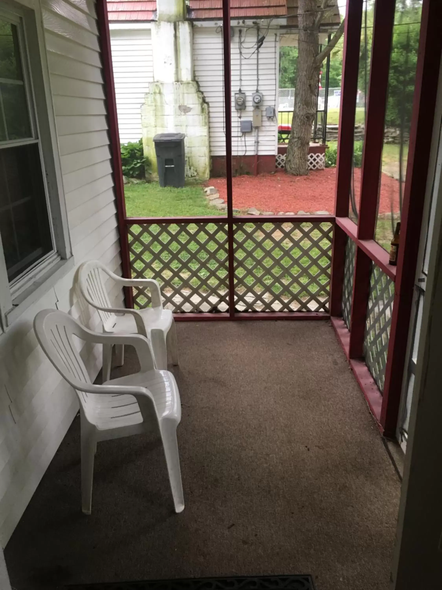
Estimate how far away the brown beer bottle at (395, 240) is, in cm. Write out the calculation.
Endpoints: (397, 221), (392, 265)
Physical size: about 21.2 cm
Size in pixels = sqrt((397 - 392)^2 + (265 - 221)^2) = 44 px
Focal length: about 450 px
Depth = focal length * physical size / size in pixels = 450 * 21.2 / 44 = 216.8 cm
